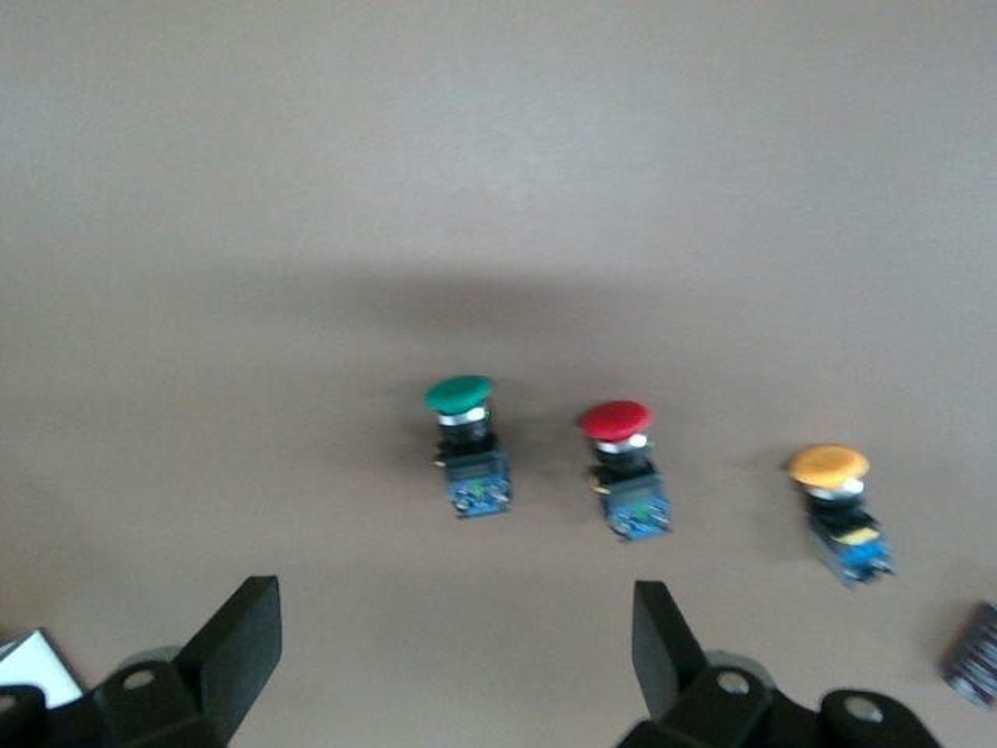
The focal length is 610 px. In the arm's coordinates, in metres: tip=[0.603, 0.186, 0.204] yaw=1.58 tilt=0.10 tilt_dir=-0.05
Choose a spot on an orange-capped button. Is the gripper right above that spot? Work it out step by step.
Orange-capped button: at (837, 507)
Going straight down, the gripper lands at: (481, 412)
Offset right in the image ≈ 0.209 m
Offset up in the image ≈ -0.061 m
Image right, in the arm's axes = (cos(yaw), sin(yaw)) = (cos(1.58), sin(1.58)) = (-0.009, 1.000)
Image up, in the arm's axes = (-sin(yaw), cos(yaw)) = (-1.000, -0.009)
Move = offset right × image right + offset up × image up = 0.209 × (-0.009, 1.000) + (-0.061) × (-1.000, -0.009) = (0.059, 0.210) m
New position = tip + move = (0.603, 0.186) + (0.059, 0.210) = (0.662, 0.396) m
Length of the move = √(0.059² + 0.210²) = 0.218 m
Lined up (within 0.02 m)? 0.218 ≥ 0.02, so no
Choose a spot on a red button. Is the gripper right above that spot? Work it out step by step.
Red button: at (623, 465)
Going straight down, the gripper lands at: (481, 412)
Offset right in the image ≈ 0.081 m
Offset up in the image ≈ -0.032 m
Image right, in the arm's axes = (cos(yaw), sin(yaw)) = (cos(1.58), sin(1.58)) = (-0.009, 1.000)
Image up, in the arm's axes = (-sin(yaw), cos(yaw)) = (-1.000, -0.009)
Move = offset right × image right + offset up × image up = 0.081 × (-0.009, 1.000) + (-0.032) × (-1.000, -0.009) = (0.031, 0.081) m
New position = tip + move = (0.603, 0.186) + (0.031, 0.081) = (0.634, 0.267) m
Length of the move = √(0.031² + 0.081²) = 0.087 m
Lined up (within 0.02 m)? 0.087 ≥ 0.02, so no
